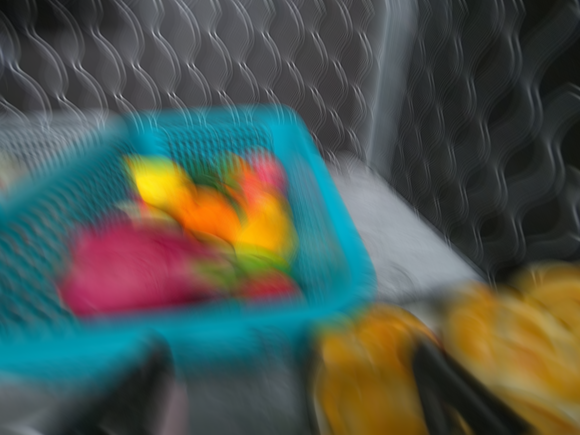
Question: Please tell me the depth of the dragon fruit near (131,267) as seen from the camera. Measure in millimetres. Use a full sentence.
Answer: The distance between the lens and the dragon fruit near (131,267) is 175 millimeters.

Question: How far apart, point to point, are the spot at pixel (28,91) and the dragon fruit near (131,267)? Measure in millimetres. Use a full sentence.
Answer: The actual distance between the spot at pixel (28,91) and the dragon fruit near (131,267) is close to 412 millimeters.

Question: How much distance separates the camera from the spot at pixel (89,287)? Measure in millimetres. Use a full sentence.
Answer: The distance from the camera to the spot at pixel (89,287) is 167 millimeters.

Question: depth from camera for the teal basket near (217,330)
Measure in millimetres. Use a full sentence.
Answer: The teal basket near (217,330) appears at a camera distance of 108 millimeters.

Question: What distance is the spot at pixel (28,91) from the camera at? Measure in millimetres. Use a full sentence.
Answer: From the lens, the spot at pixel (28,91) is about 369 millimeters away.

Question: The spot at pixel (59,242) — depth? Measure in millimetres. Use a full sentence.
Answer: In camera coordinates, the spot at pixel (59,242) has a depth of 219 millimeters.

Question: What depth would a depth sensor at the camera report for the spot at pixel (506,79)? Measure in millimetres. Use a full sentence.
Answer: The image puts the spot at pixel (506,79) at a depth of 254 millimeters.

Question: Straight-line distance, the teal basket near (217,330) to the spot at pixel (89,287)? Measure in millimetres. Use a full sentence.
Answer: The distance separating the teal basket near (217,330) and the spot at pixel (89,287) is roughly 121 millimeters.

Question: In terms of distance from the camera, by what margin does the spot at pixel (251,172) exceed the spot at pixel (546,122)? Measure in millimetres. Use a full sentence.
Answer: How much farther the spot at pixel (251,172) is than the spot at pixel (546,122) from the camera: 114 millimeters.

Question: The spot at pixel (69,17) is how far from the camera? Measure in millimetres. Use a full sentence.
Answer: The z-distance from the camera to the spot at pixel (69,17) is 337 millimeters.

